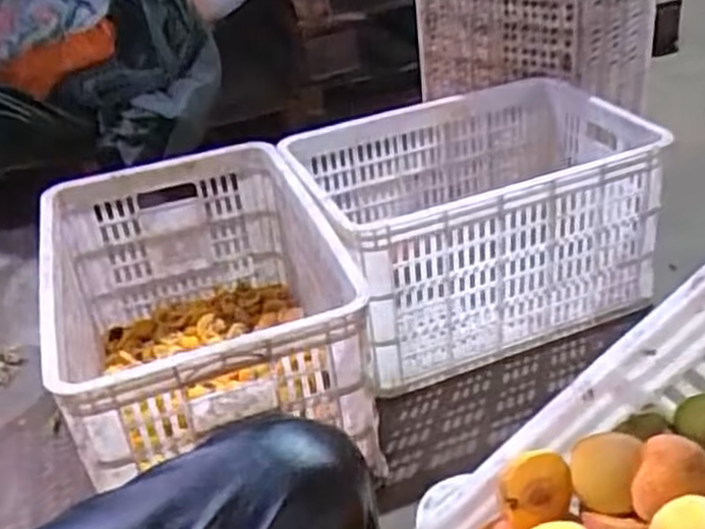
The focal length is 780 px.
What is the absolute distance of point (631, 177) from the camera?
3.539 ft

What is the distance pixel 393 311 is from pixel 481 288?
13.1 cm

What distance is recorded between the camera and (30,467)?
1.09 meters

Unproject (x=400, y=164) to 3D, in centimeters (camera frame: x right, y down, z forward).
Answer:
(8.1, -16.9, 131.2)

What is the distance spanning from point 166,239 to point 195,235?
0.05 meters

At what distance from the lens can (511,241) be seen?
1.05 m

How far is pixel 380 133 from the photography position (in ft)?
4.16

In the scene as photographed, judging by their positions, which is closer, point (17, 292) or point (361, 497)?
point (361, 497)

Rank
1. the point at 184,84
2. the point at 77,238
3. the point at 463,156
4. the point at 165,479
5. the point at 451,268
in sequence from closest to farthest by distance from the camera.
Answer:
the point at 165,479 < the point at 451,268 < the point at 77,238 < the point at 463,156 < the point at 184,84

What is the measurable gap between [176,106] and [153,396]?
100.4 centimetres

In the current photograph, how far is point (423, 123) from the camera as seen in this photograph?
4.244 feet

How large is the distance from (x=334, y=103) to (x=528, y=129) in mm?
500

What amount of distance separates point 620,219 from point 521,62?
37.2 centimetres

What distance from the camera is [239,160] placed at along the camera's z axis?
1.20 meters

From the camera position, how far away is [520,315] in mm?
1151

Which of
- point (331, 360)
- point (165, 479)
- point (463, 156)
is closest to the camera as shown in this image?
point (165, 479)

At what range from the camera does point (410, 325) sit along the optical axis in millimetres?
1098

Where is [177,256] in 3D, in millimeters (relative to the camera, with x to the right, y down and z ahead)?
(-282, -12, 1268)

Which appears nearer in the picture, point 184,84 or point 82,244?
point 82,244

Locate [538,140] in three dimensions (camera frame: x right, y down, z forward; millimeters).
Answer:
(325, -216, 1354)

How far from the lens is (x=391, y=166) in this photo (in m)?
1.31

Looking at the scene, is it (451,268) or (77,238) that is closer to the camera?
(451,268)

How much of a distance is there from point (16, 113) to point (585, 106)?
3.563ft
